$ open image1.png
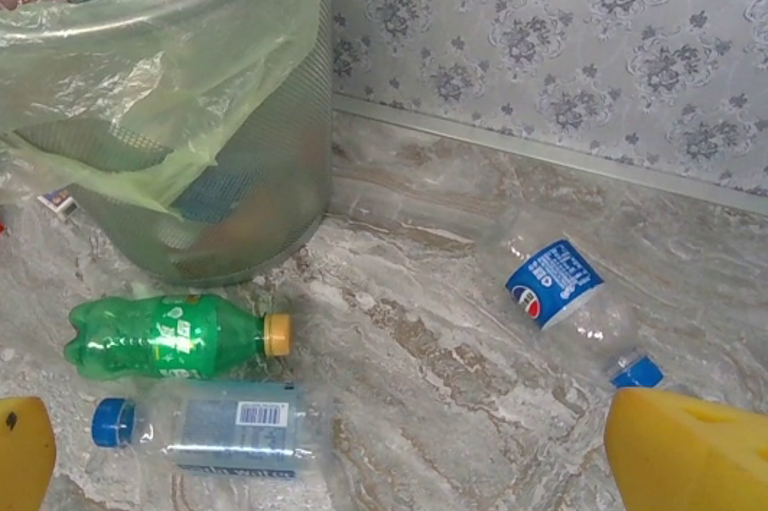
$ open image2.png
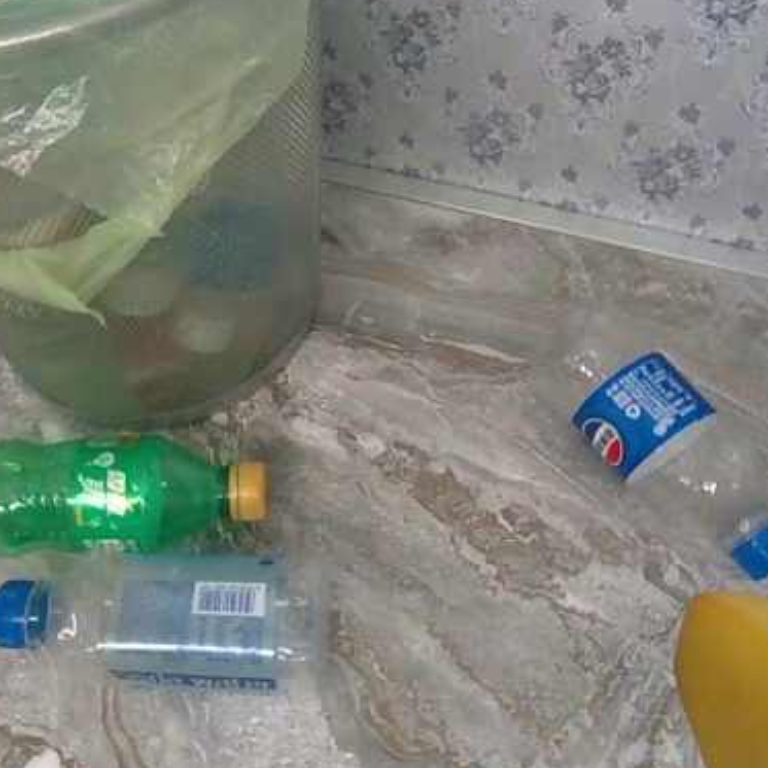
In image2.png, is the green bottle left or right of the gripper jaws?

left

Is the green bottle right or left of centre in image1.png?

left

